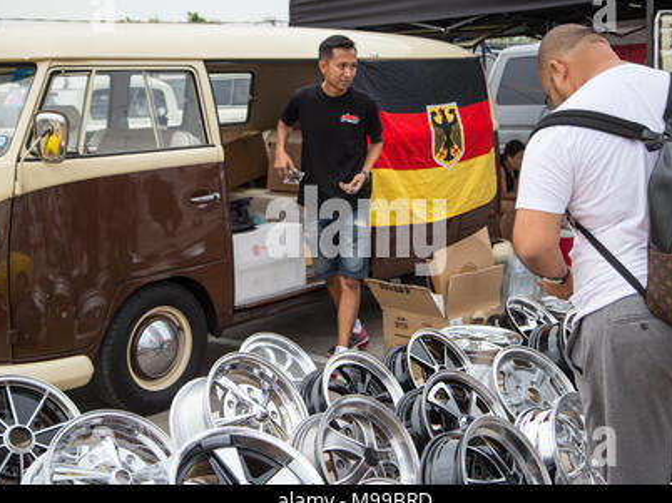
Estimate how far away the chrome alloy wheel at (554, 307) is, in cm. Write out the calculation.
Edges: (545, 295), (568, 314)
Real size ≈ 20.4 cm
Size in pixels = √((568 − 545)² + (314 − 295)²) = 30 px
Focal length ≈ 800 px
Depth = focal length × real size / size in pixels = 800 × 20.4 / 30 = 544.0 cm
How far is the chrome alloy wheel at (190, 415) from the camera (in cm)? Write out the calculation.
Edges: (204, 376), (177, 445)
Real size ≈ 29.6 cm
Size in pixels = √((204 − 177)² + (445 − 376)²) = 74 px
Depth = focal length × real size / size in pixels = 800 × 29.6 / 74 = 320.0 cm
